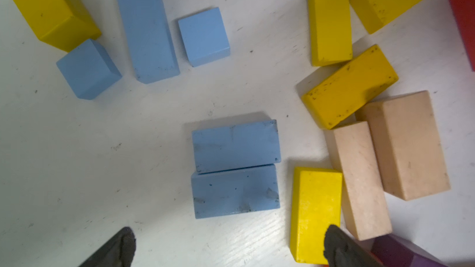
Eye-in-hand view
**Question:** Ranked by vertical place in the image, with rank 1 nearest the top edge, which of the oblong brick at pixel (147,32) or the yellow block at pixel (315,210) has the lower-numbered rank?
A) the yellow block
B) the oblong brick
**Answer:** B)

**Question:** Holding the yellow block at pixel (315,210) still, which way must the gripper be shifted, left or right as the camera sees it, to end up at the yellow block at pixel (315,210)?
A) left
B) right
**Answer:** B)

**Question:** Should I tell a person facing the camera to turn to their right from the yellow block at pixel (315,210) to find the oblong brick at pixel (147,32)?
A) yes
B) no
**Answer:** A)

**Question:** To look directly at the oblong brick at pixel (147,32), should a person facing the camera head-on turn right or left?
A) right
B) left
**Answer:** A)

